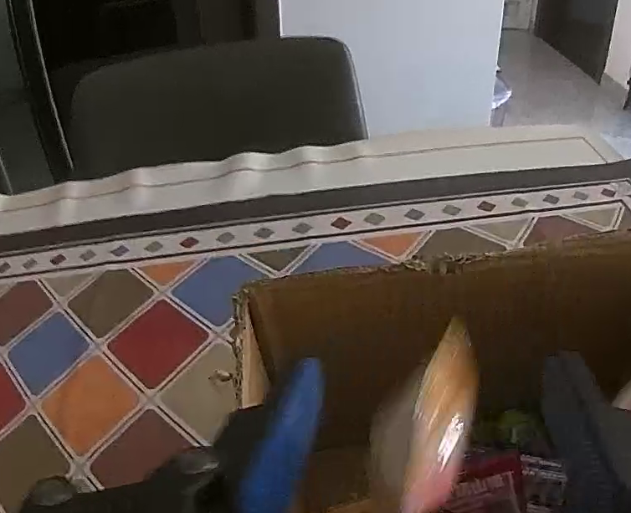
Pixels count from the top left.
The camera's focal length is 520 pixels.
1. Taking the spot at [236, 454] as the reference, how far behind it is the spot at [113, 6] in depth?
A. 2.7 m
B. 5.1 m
A
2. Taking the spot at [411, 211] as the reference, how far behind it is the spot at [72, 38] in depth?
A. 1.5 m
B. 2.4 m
B
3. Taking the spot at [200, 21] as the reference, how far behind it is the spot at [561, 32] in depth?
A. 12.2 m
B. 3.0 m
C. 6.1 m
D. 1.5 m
D
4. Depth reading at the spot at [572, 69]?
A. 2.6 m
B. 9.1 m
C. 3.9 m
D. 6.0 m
A
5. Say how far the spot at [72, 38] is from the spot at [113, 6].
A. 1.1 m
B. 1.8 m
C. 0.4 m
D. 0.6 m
C
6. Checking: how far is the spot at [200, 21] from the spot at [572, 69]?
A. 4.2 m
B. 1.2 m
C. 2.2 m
C
